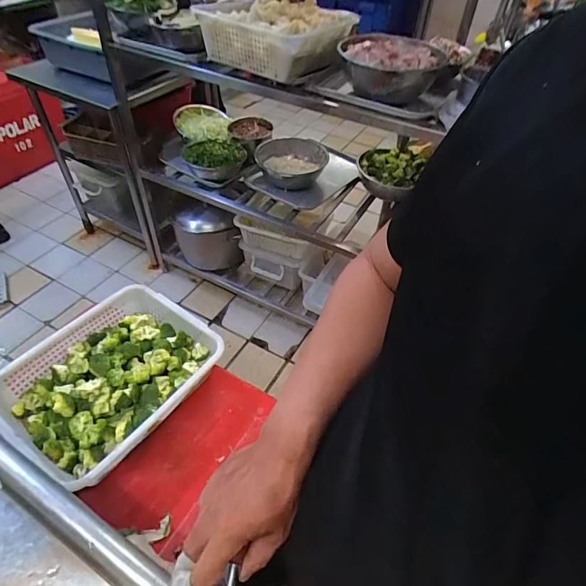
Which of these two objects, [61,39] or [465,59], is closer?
[465,59]

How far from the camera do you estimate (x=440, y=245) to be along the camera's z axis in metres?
0.333

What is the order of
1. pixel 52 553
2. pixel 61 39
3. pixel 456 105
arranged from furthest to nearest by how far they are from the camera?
pixel 61 39, pixel 456 105, pixel 52 553

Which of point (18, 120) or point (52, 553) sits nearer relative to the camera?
point (52, 553)

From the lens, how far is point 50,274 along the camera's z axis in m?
1.826

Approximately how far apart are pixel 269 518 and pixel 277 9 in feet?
3.523

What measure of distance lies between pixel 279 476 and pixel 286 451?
0.024 metres

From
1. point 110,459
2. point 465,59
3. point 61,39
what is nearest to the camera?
point 110,459

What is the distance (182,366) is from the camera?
0.924 m

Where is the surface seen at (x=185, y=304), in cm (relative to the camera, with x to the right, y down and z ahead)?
(-46.7, 5.2, 175.9)

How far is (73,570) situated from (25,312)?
1.443 meters

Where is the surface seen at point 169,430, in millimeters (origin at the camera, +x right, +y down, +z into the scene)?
(-268, 299, 878)

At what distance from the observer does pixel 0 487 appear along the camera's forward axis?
0.563 metres

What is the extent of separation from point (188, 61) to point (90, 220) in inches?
44.77

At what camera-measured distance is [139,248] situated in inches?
78.47

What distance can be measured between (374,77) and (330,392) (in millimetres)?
878

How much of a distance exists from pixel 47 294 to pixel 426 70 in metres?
1.686

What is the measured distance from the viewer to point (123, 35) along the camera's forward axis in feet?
3.563

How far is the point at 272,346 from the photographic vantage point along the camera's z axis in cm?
167.5

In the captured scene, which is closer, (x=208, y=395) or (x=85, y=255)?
(x=208, y=395)

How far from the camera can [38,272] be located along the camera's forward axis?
1.811 meters

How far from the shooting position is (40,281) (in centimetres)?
179.7

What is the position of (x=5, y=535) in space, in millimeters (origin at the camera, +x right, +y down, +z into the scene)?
(-387, 327, 545)
